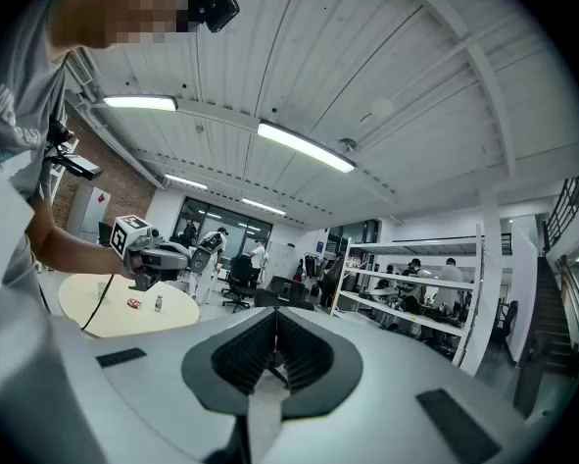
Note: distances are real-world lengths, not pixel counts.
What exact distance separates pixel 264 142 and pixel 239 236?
159.51 inches

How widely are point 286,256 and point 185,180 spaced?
4.194m

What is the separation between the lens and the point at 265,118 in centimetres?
164.7

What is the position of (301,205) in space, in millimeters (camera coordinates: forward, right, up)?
(4279, 344, 764)

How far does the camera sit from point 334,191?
3205 mm

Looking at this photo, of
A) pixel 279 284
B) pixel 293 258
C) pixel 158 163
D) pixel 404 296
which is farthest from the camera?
pixel 293 258

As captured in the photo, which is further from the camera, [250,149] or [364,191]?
[364,191]

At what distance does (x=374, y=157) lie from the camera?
189.7cm

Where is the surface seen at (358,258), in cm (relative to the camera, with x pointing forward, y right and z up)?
(269.3, 129.8, -49.5)

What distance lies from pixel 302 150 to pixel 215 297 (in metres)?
3.580

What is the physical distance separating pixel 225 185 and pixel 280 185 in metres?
1.907

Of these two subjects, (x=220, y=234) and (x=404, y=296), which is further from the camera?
(x=220, y=234)

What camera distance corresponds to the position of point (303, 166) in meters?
2.572

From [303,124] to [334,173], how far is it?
3.694 feet

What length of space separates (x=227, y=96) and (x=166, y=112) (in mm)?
1234

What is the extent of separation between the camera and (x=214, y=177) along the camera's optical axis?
335.2 cm

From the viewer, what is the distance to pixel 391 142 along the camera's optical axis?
1.548m

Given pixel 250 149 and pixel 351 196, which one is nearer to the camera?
pixel 250 149

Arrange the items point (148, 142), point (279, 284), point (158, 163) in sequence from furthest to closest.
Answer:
point (158, 163), point (148, 142), point (279, 284)

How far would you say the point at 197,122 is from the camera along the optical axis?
1775 millimetres

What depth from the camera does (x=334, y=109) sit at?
1.355 m

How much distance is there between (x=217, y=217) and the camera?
525.3cm

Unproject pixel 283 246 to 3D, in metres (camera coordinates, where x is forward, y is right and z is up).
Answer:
(5.587, -0.220, -0.559)
